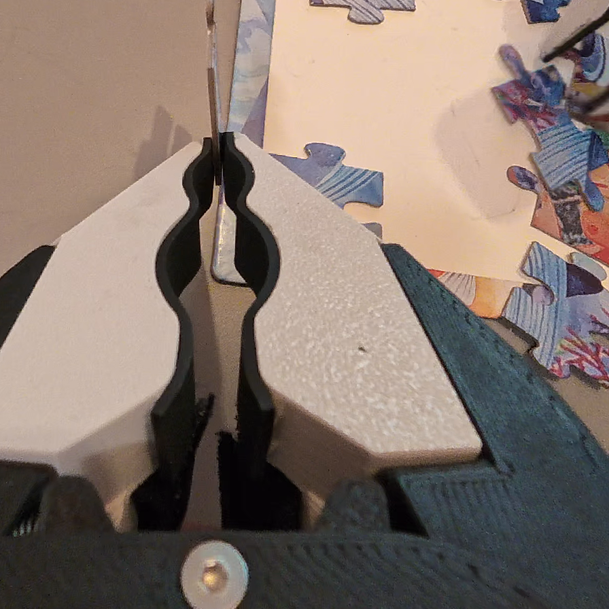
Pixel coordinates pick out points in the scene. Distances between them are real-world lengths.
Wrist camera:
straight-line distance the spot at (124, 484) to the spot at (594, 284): 21 cm
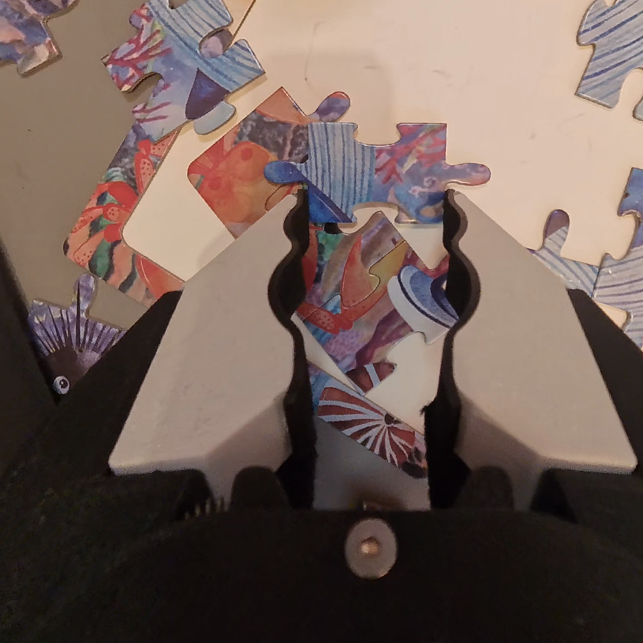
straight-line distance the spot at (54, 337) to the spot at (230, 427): 14 cm
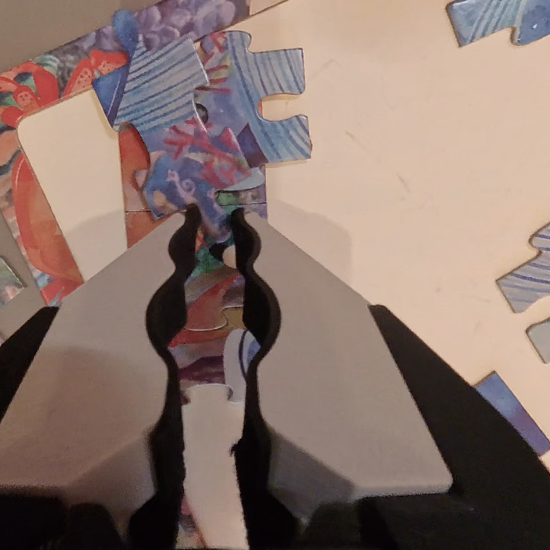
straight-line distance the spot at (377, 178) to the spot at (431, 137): 2 cm
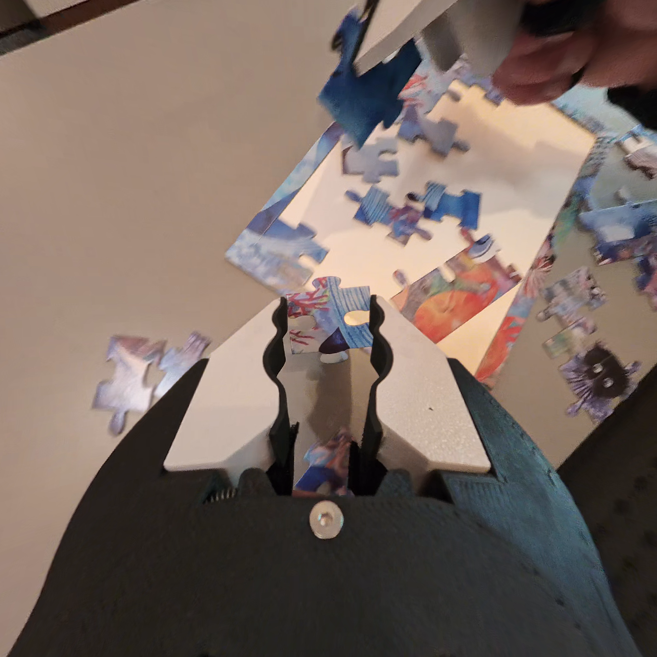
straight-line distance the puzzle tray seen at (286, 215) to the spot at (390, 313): 14 cm
